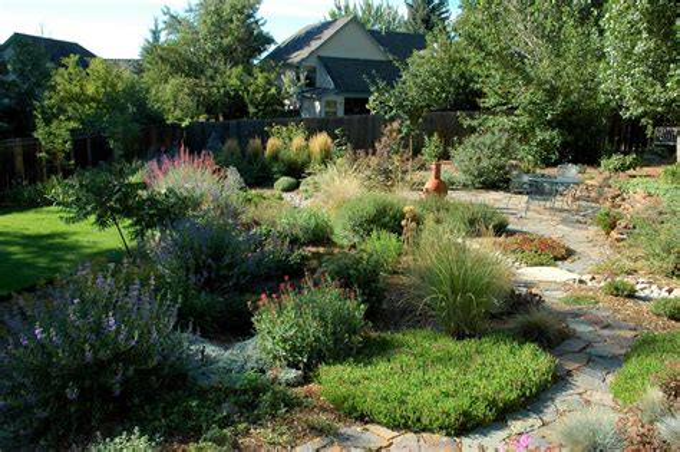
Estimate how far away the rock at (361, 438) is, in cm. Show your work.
Edge pixels: (336, 435), (387, 444)
True span ≈ 29.8 cm
Apparent span = √((387 - 336)² + (444 - 435)²) = 52 px
Focal length ≈ 600 px
Depth = focal length × true span / apparent span = 600 × 29.8 / 52 = 343.8 cm
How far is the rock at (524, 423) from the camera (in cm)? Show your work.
Edge pixels: (509, 430), (541, 419)
True span ≈ 20.7 cm
Apparent span = √((541 - 509)² + (430 - 419)²) = 34 px
Depth = focal length × true span / apparent span = 600 × 20.7 / 34 = 365.3 cm
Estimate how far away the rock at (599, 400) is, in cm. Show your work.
Edge pixels: (583, 396), (613, 400)
True span ≈ 20.7 cm
Apparent span = √((613 - 583)² + (400 - 396)²) = 30 px
Depth = focal length × true span / apparent span = 600 × 20.7 / 30 = 414.0 cm
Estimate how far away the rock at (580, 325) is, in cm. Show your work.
Edge pixels: (569, 318), (594, 330)
True span ≈ 25.0 cm
Apparent span = √((594 - 569)² + (330 - 318)²) = 28 px
Depth = focal length × true span / apparent span = 600 × 25.0 / 28 = 535.7 cm
